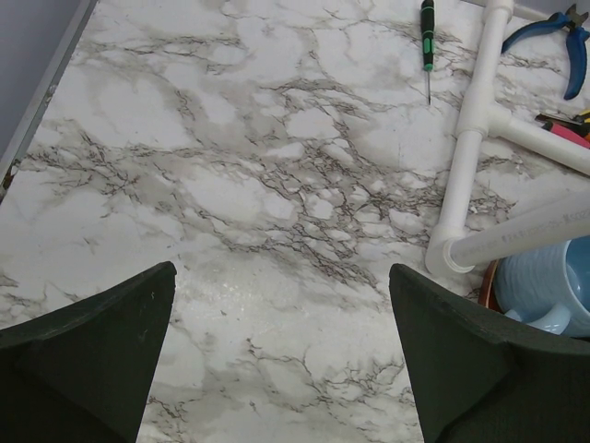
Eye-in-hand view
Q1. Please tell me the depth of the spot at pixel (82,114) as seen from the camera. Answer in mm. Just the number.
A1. 364

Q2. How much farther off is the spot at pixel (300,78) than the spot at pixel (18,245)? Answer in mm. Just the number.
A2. 95

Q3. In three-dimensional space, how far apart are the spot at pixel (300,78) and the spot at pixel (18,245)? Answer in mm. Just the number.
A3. 329

